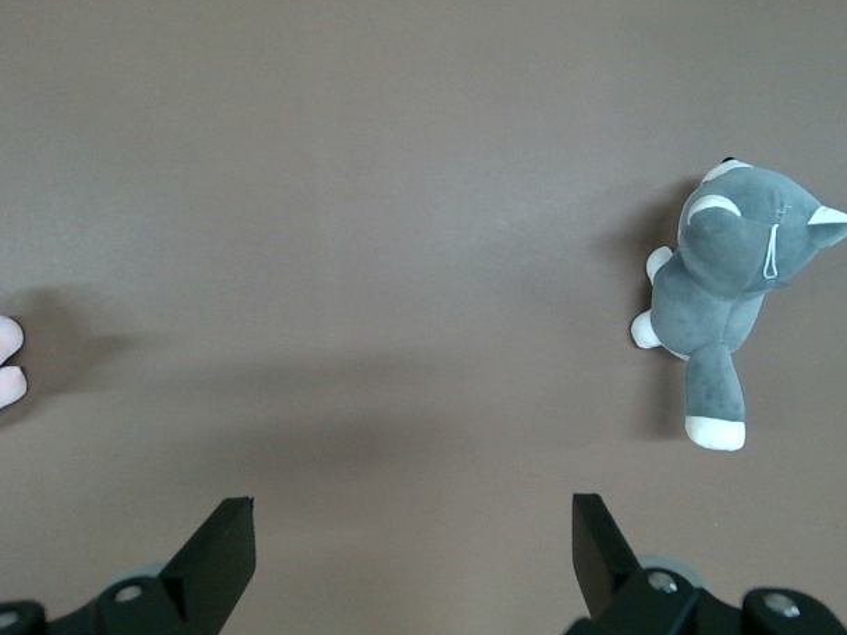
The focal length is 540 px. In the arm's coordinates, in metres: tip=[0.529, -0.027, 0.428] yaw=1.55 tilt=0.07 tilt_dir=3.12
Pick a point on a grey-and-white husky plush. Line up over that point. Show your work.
Grey-and-white husky plush: pixel (732, 279)
Where the gripper would land: (436, 341)
Error right in the image ≈ 0.264 m
Error up in the image ≈ 0.067 m
Image right, in the arm's axes = (cos(yaw), sin(yaw)) = (cos(1.55), sin(1.55)) = (0.021, 1.000)
Image up, in the arm's axes = (-sin(yaw), cos(yaw)) = (-1.000, 0.021)
Move = error right * image right + error up * image up = 0.264 * (0.021, 1.000) + 0.067 * (-1.000, 0.021) = (-0.061, 0.265) m
Goal = tip + move = (0.529, -0.027) + (-0.061, 0.265) = (0.468, 0.238) m
Length of the move = sqrt((-0.061)^2 + 0.265^2) = 0.272 m
Lined up already (within 0.02 m)? 0.272 >= 0.02, so no
